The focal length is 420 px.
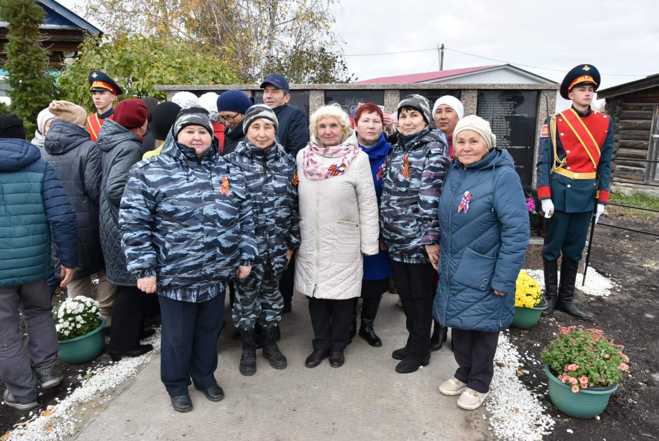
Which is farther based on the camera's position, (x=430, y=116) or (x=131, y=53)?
(x=131, y=53)

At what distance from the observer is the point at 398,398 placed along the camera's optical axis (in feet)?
9.11

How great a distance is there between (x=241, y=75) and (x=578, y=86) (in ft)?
36.3

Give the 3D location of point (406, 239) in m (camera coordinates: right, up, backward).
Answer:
(0.51, -0.13, -2.84)

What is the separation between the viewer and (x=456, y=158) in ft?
8.55

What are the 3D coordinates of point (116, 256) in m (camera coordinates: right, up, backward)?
(-1.55, -0.27, -3.09)

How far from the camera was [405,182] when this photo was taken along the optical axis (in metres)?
2.82

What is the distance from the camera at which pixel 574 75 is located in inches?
152

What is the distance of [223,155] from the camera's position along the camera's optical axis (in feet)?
10.8

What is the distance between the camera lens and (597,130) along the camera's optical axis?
3936mm

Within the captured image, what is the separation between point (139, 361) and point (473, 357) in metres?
2.45

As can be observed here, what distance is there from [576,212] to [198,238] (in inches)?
137

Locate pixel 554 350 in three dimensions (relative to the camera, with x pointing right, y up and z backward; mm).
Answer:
(1455, -842, -2738)

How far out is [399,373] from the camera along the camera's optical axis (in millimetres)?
3059

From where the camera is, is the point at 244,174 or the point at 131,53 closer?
the point at 244,174

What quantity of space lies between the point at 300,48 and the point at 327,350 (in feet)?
40.2

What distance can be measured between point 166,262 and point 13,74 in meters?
6.50

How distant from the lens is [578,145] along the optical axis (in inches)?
156

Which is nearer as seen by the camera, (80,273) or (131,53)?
(80,273)

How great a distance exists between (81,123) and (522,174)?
496cm

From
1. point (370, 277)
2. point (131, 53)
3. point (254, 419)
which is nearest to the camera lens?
point (254, 419)

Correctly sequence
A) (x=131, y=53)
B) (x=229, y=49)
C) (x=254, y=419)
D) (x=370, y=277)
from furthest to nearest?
(x=229, y=49), (x=131, y=53), (x=370, y=277), (x=254, y=419)

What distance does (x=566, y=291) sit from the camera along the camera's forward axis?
418 cm
